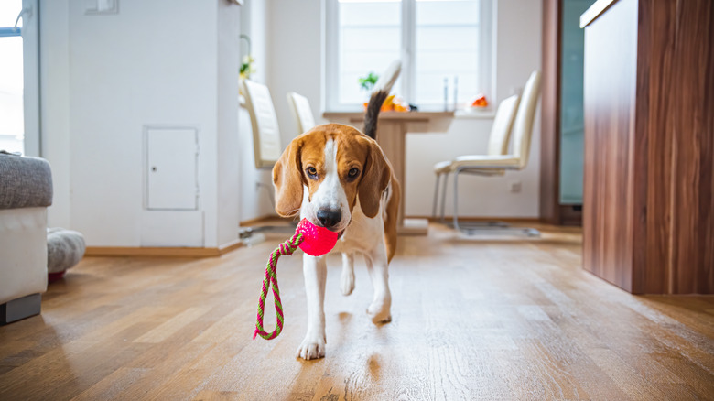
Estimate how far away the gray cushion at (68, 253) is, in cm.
222.7
